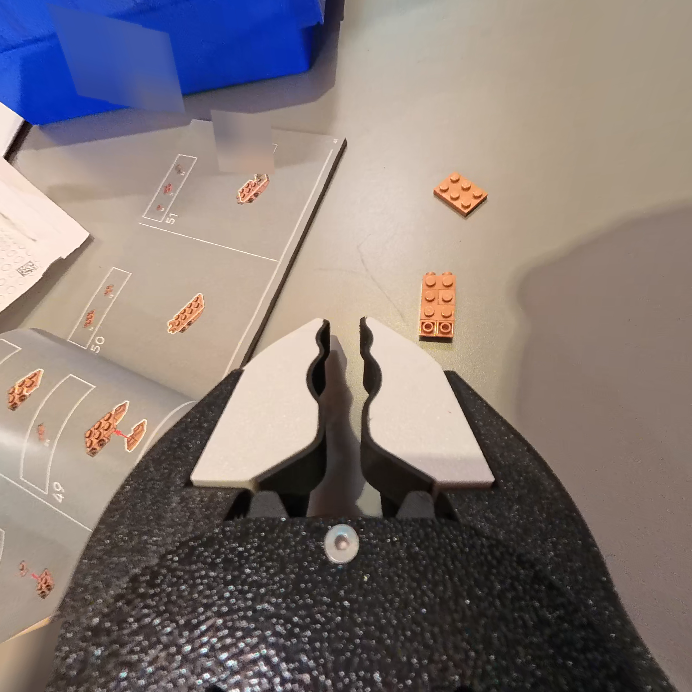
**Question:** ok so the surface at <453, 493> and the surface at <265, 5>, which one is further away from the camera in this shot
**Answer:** the surface at <265, 5>

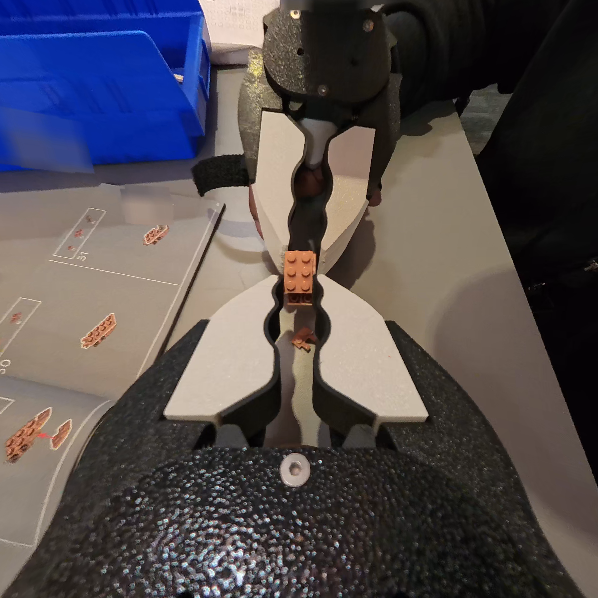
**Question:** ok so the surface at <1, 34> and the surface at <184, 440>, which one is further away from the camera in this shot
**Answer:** the surface at <1, 34>

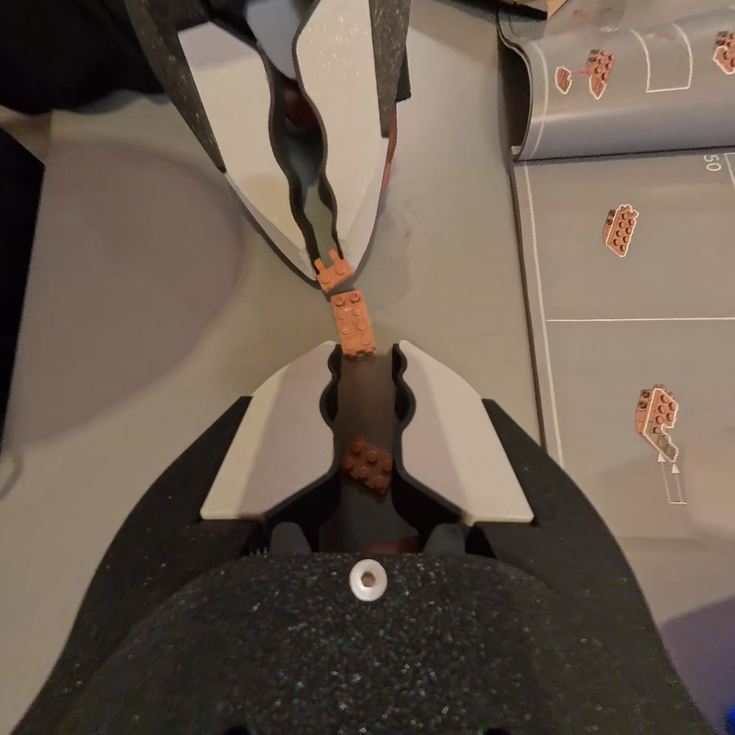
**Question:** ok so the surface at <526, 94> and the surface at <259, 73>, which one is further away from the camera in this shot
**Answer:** the surface at <526, 94>

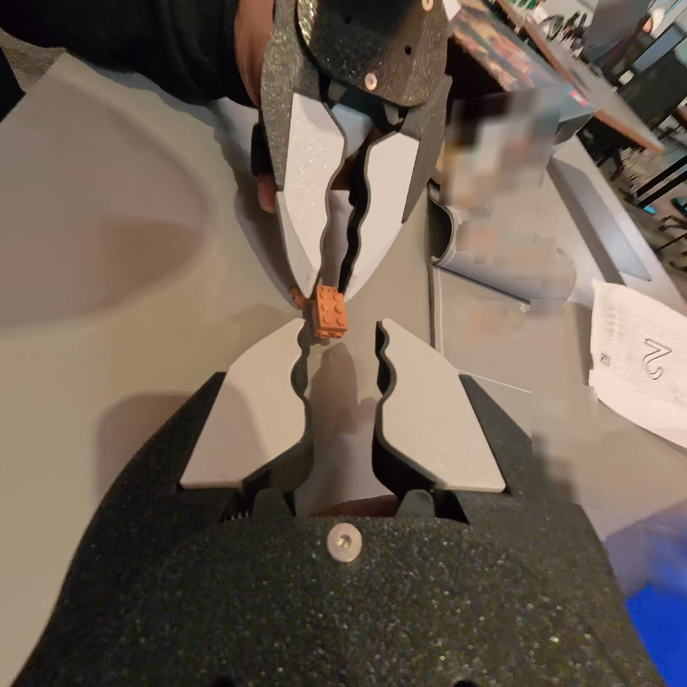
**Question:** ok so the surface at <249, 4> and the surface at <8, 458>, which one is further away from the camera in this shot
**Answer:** the surface at <249, 4>

